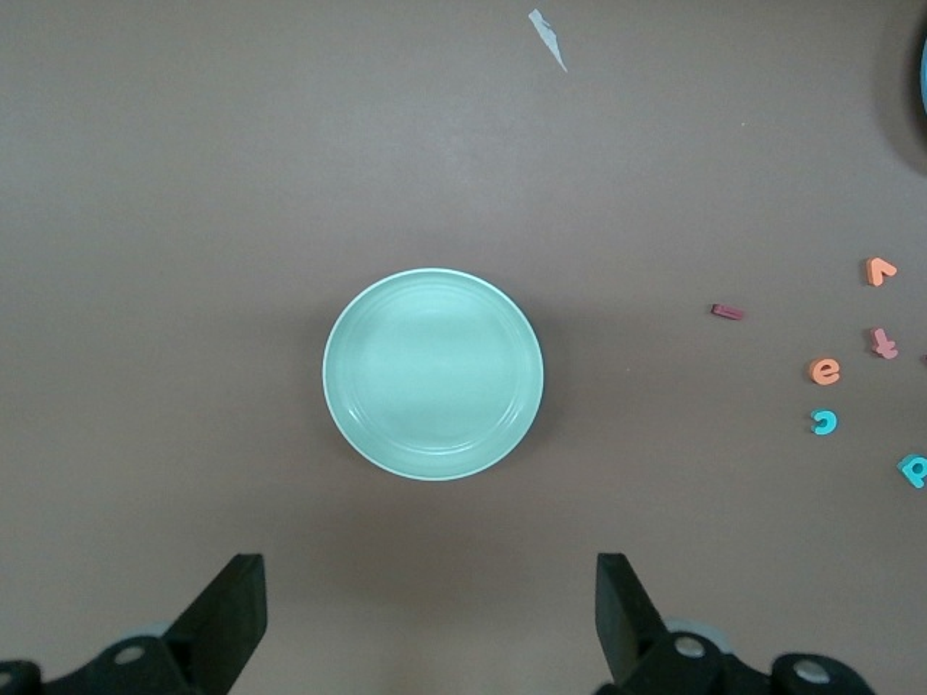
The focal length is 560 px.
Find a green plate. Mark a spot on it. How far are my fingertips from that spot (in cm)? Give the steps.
Where the fingertips would meet: pixel (432, 566), depth ≈ 16.4 cm
Green plate: pixel (432, 368), depth ≈ 51.8 cm
Ahead = object depth - fingertip depth = 51.8 - 16.4 = 35.4 cm
Right of the fingertips ≈ -2.2 cm
Down from the fingertips ≈ -4.9 cm
Distance = sqrt(ahead^2 + right^2 + down^2) = sqrt(35.4^2 + (-2.2)^2 + (-4.9)^2) = 35.8 cm
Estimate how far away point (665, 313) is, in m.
0.515
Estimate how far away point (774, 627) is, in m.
0.595
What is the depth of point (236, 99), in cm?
46.8
